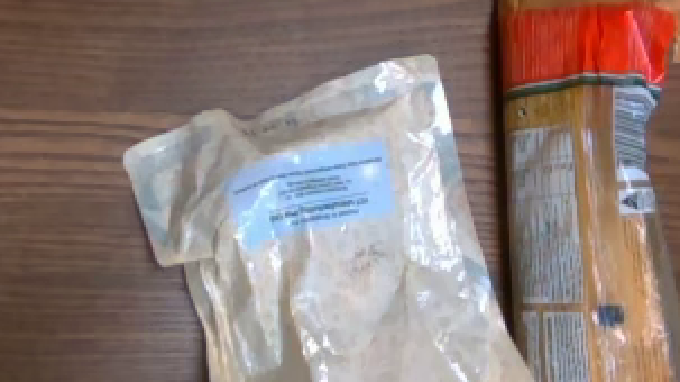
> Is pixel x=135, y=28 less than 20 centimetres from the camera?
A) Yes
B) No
B) No
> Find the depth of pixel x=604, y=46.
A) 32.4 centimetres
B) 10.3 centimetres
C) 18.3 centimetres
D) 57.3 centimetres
A) 32.4 centimetres
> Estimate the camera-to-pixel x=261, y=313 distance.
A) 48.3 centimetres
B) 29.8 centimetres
B) 29.8 centimetres
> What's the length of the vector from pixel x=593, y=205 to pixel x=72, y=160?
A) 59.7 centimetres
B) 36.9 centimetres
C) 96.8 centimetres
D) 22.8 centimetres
D) 22.8 centimetres
